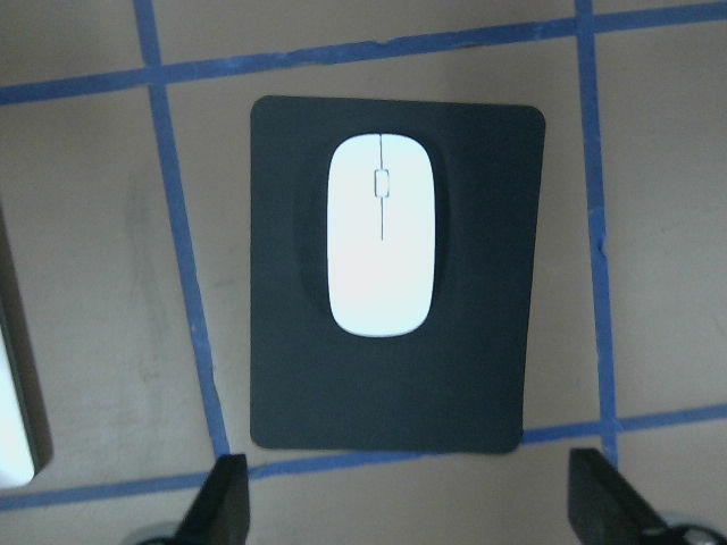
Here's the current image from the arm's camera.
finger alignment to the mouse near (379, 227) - 5 mm left; 71 mm up
